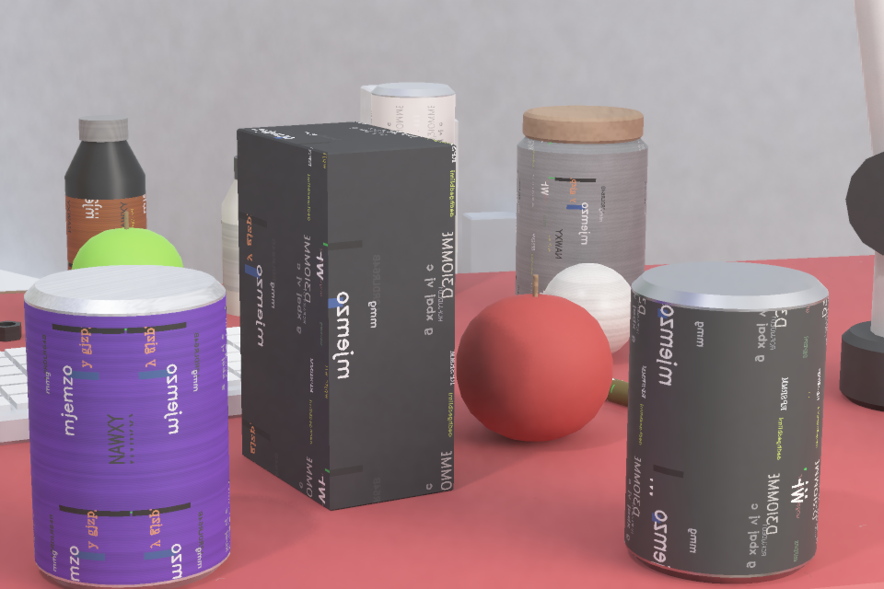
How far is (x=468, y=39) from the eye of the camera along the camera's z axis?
163.16 inches

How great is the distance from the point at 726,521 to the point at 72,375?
0.244 meters

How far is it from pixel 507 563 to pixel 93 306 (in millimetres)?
188

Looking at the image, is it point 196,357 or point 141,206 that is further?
point 141,206

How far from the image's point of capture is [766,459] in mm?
692

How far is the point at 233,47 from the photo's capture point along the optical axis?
15.367ft

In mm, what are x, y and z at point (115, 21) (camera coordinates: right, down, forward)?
(-864, -722, 4993)

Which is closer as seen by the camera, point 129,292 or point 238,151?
point 129,292

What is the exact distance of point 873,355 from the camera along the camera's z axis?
93.7cm

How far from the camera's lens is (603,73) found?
3901 millimetres

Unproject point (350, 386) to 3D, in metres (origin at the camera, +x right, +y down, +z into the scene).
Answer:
(-0.038, 0.038, 0.778)

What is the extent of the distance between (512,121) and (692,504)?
3.425 metres

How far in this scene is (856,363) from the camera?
0.947 m

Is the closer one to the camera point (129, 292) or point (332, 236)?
point (129, 292)

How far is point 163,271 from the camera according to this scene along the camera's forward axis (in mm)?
721

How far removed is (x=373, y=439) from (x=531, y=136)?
0.357 meters

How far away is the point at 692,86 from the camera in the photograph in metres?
3.754
